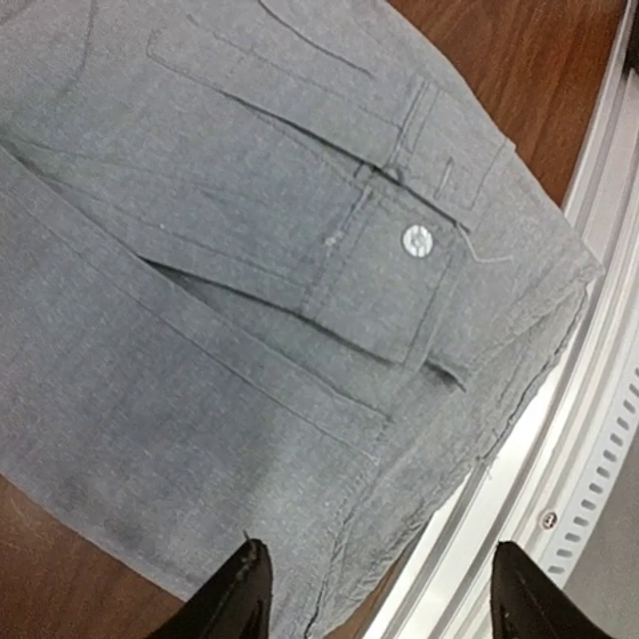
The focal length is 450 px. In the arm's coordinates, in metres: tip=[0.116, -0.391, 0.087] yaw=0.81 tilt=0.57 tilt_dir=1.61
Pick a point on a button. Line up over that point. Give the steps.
Button: pixel (416, 236)
Spot straight below the gripper: (298, 468)
Gap right in the picture ≈ 0.046 m
Gap up in the picture ≈ 0.089 m
Picture right, in the arm's axes = (cos(yaw), sin(yaw)) = (cos(0.81), sin(0.81)) = (0.689, 0.724)
Picture up, in the arm's axes = (-sin(yaw), cos(yaw)) = (-0.724, 0.689)
Move = gap right × picture right + gap up × picture up = 0.046 × (0.689, 0.724) + 0.089 × (-0.724, 0.689) = (-0.033, 0.095) m
Target = tip + move = (0.116, -0.391) + (-0.033, 0.095) = (0.083, -0.296) m
Length of the move = √((-0.033)² + 0.095²) = 0.101 m
Lined up already (within 0.02 m)? 0.101 ≥ 0.02, so no
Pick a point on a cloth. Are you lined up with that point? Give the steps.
Cloth: pixel (203, 345)
Spot straight below the gripper: (298, 468)
Gap right in the picture ≈ -0.034 m
Gap up in the picture ≈ 0.048 m
Picture right, in the arm's axes = (cos(yaw), sin(yaw)) = (cos(0.81), sin(0.81)) = (0.689, 0.724)
Picture up, in the arm's axes = (-sin(yaw), cos(yaw)) = (-0.724, 0.689)
Move = gap right × picture right + gap up × picture up = -0.034 × (0.689, 0.724) + 0.048 × (-0.724, 0.689) = (-0.058, 0.008) m
Target = tip + move = (0.116, -0.391) + (-0.058, 0.008) = (0.058, -0.383) m
Length of the move = √((-0.058)² + 0.008²) = 0.059 m
Lined up (within 0.02 m)? 0.059 ≥ 0.02, so no
